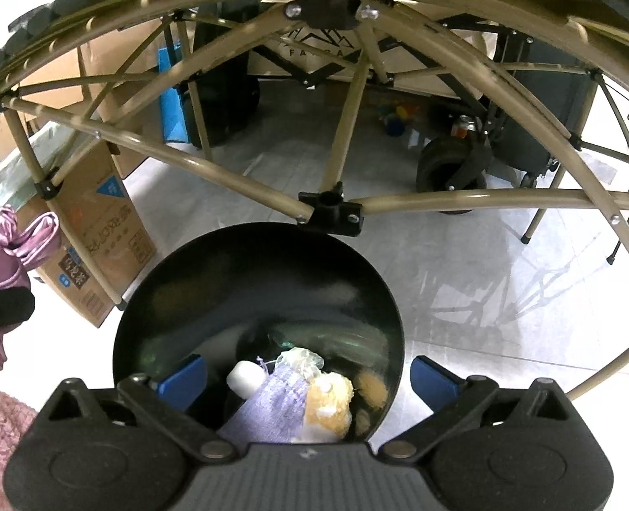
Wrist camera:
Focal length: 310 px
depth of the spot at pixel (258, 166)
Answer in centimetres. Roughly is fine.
85 cm.
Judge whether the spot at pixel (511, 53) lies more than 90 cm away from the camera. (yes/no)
No.
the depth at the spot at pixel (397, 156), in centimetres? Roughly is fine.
That's 87 cm.
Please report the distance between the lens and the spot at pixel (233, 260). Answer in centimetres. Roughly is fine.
It's about 30 cm away.
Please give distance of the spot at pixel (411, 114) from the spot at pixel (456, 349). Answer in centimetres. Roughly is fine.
approx 89 cm
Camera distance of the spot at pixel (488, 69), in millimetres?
Depth: 117 mm.
